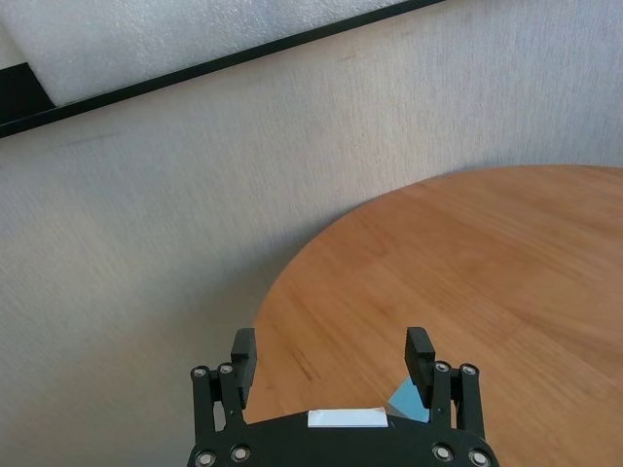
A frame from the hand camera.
Question: I'm wondering how far point (189,124) is from point (299,125).
a. 2.7 inches
b. 10.7 inches
c. 5.4 inches
Answer: c. 5.4 inches

Question: I need to know if point (558,92) is closer than 50 inches to the camera.
a. Yes
b. No
Answer: a. Yes

Question: Point (112,401) — depth?
a. 15.3 inches
b. 46.0 inches
c. 26.5 inches
Answer: c. 26.5 inches

Question: How far apart, point to point, are point (112,401) and point (313,327)?
a. 11.1 inches
b. 19.0 inches
Answer: b. 19.0 inches

